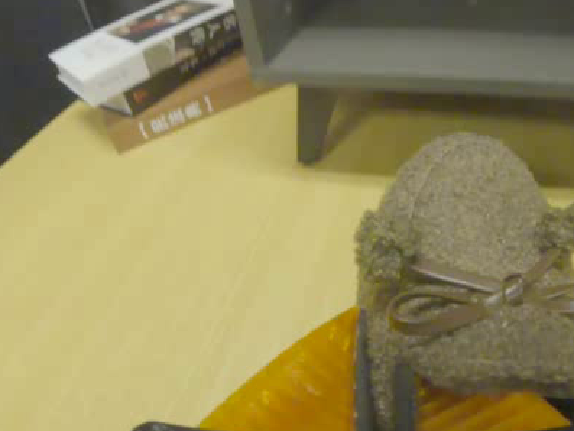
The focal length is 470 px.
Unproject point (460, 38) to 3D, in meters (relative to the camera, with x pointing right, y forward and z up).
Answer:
(0.137, 0.336, 0.161)

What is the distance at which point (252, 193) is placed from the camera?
43.7 cm

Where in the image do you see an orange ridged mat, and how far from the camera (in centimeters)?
(302, 385), 11.1 centimeters

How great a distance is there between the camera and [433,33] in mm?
350

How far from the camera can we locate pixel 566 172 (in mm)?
373

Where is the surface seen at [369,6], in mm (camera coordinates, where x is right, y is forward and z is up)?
(74, 409, 229)

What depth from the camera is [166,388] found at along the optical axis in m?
0.292

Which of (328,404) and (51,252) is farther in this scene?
(51,252)

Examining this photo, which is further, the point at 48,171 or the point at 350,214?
the point at 48,171

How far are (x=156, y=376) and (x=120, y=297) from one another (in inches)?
3.74

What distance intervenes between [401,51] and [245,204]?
204 millimetres

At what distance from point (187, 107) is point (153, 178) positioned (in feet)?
0.355

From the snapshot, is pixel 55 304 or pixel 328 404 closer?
pixel 328 404

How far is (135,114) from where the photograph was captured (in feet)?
1.664

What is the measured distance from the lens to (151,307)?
355 millimetres

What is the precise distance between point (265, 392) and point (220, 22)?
1.683 ft

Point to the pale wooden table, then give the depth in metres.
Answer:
[130,282], 0.379 metres

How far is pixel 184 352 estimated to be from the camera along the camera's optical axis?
31.5 cm

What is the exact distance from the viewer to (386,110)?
0.485 meters

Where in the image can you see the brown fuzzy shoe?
[480,282]
